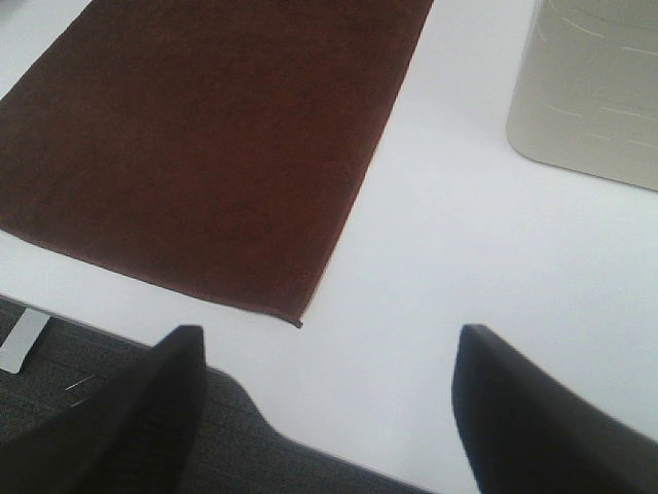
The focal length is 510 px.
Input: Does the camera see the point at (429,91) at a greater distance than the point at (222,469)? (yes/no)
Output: no
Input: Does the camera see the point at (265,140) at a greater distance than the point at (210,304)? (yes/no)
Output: yes
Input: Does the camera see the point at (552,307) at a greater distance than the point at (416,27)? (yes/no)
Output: no
